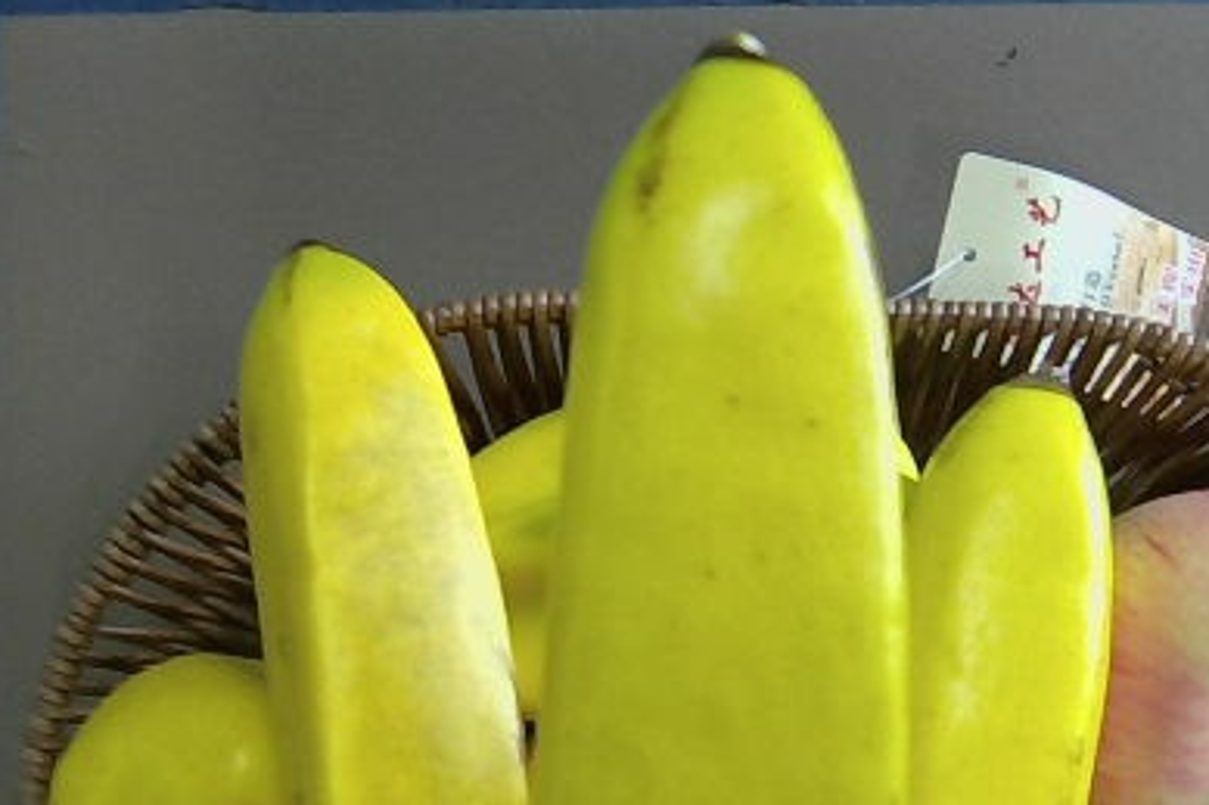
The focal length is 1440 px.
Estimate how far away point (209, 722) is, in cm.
25.9
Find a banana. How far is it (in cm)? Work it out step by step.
Position in the image: (722, 707)
Edges: (548, 628), (902, 645)
Apparent span = √((902 − 548)² + (645 − 628)²) = 354 px
True span ≈ 3.1 cm
Depth = focal length × true span / apparent span = 1440 × 3.1 / 354 = 12.6 cm
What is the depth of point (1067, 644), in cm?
22.9
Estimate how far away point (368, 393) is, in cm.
25.1
